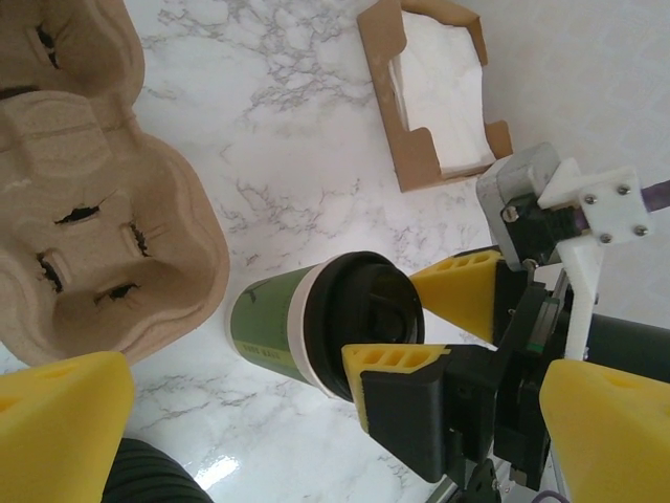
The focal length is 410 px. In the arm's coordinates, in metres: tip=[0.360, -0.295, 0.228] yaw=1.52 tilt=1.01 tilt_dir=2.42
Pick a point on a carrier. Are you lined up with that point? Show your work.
Carrier: pixel (95, 220)
Spot straight below the gripper: (140, 354)
Error right in the image ≈ -0.017 m
Error up in the image ≈ 0.068 m
Image right, in the arm's axes = (cos(yaw), sin(yaw)) = (cos(1.52), sin(1.52)) = (0.051, 0.999)
Image up, in the arm's axes = (-sin(yaw), cos(yaw)) = (-0.999, 0.051)
Move = error right × image right + error up × image up = -0.017 × (0.051, 0.999) + 0.068 × (-0.999, 0.051) = (-0.069, -0.014) m
Goal = tip + move = (0.360, -0.295) + (-0.069, -0.014) = (0.291, -0.309) m
Distance to move = √((-0.069)² + (-0.014)²) = 0.070 m
Lined up (within 0.02 m)? 0.070 ≥ 0.02, so no
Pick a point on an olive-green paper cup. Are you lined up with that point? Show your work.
Olive-green paper cup: pixel (275, 323)
Spot straight below the gripper: (140, 354)
Error right in the image ≈ 0.076 m
Error up in the image ≈ 0.017 m
Image right, in the arm's axes = (cos(yaw), sin(yaw)) = (cos(1.52), sin(1.52)) = (0.051, 0.999)
Image up, in the arm's axes = (-sin(yaw), cos(yaw)) = (-0.999, 0.051)
Move = error right × image right + error up × image up = 0.076 × (0.051, 0.999) + 0.017 × (-0.999, 0.051) = (-0.013, 0.077) m
Goal = tip + move = (0.360, -0.295) + (-0.013, 0.077) = (0.347, -0.218) m
Distance to move = √((-0.013)² + 0.077²) = 0.078 m
Lined up (within 0.02 m)? 0.078 ≥ 0.02, so no
